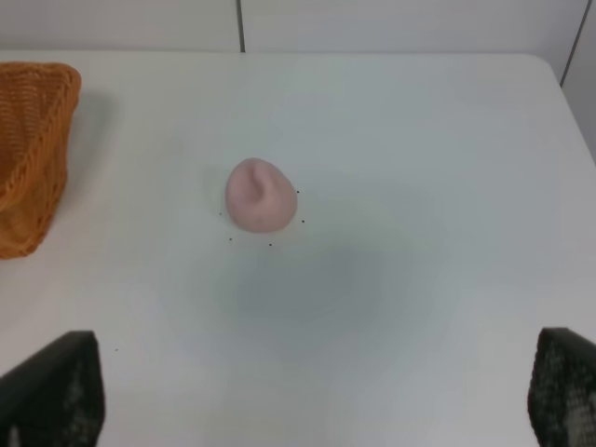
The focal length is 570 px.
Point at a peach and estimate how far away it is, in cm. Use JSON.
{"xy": [262, 195], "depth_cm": 48.9}
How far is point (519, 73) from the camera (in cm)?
65.8
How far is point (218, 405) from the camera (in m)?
0.396
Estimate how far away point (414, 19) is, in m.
0.676
